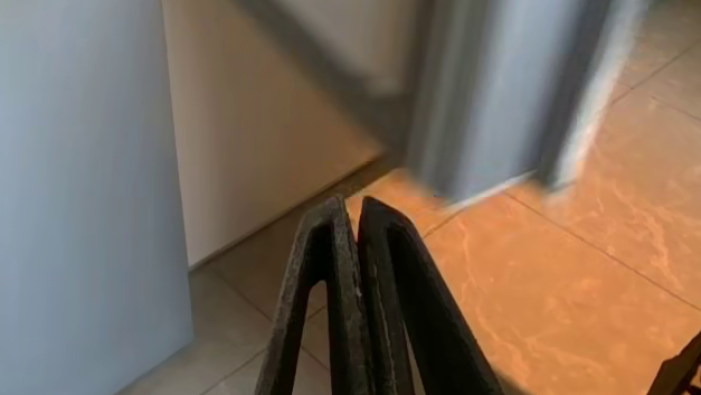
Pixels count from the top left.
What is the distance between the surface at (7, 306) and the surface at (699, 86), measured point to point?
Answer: 1.683 m
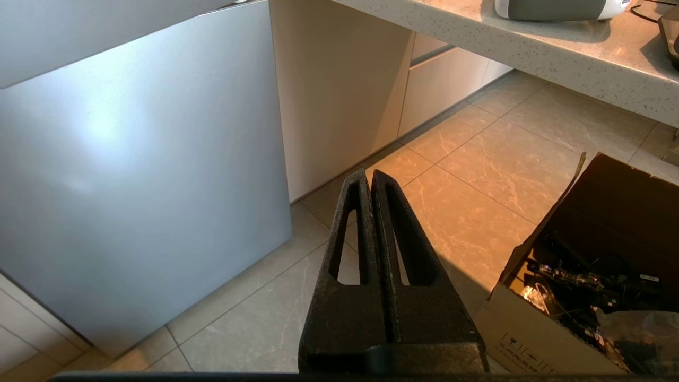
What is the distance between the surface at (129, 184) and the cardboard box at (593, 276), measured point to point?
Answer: 1.188 m
